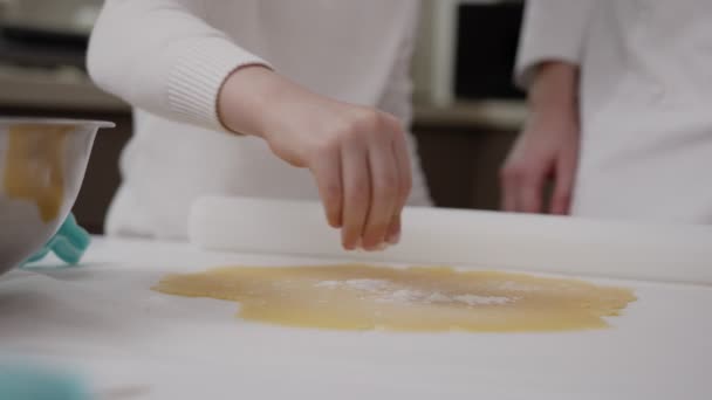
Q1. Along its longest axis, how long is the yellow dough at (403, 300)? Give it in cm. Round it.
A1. 35 centimetres

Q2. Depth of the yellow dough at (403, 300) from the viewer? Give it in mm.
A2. 934 millimetres

